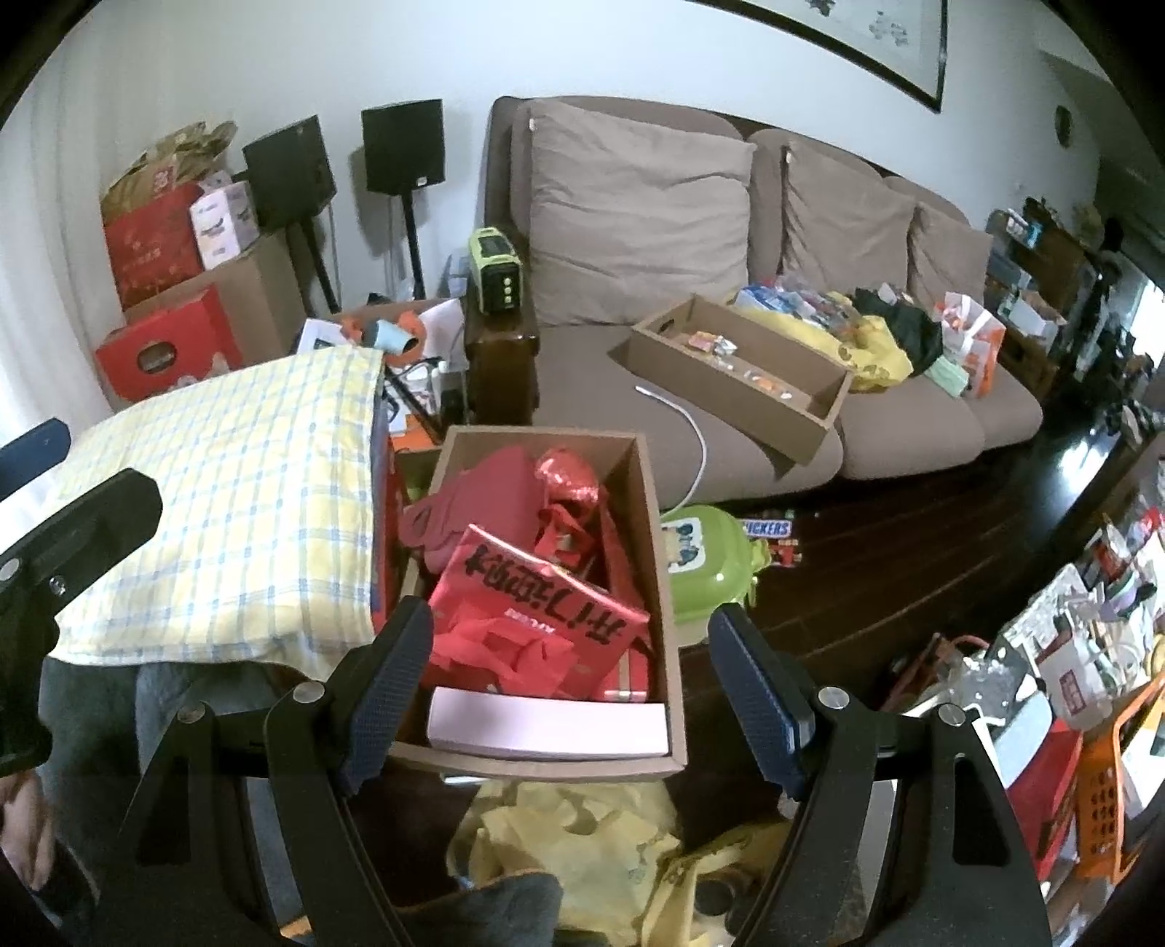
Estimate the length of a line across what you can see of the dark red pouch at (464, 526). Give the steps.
Actual size ~ 13.2 cm
Endpoints: (415, 554), (543, 484)
Apparent size = sqrt((543 - 415)**2 + (554 - 484)**2) = 146 px
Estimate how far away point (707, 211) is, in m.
0.847
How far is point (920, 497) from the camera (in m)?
1.160
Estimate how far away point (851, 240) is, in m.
0.934
